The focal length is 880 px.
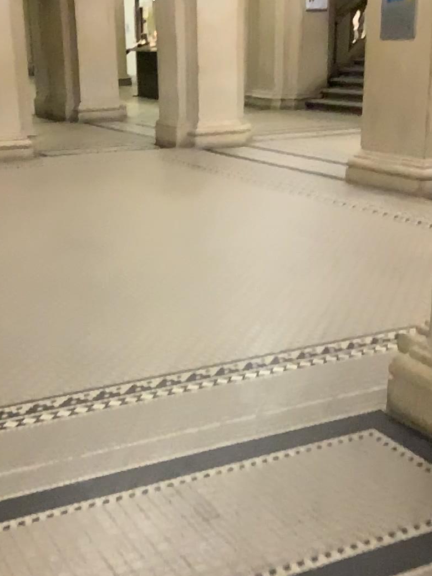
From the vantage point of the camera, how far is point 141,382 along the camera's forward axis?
3.35m

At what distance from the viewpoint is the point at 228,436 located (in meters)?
2.90

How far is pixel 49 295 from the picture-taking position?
4.44m

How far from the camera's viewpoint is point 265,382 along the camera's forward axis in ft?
10.9

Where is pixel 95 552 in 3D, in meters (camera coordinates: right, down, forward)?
(-0.31, 0.67, 2.21)

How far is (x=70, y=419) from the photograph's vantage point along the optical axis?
3.02m

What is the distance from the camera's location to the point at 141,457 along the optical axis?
2743 mm

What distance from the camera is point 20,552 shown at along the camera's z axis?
221 cm

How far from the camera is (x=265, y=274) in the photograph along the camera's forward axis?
4.78 metres

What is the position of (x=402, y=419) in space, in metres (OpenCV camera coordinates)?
(0.64, 0.45, 2.99)

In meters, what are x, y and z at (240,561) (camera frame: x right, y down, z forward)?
(0.06, 0.68, 2.17)

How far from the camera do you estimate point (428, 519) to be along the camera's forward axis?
7.77ft
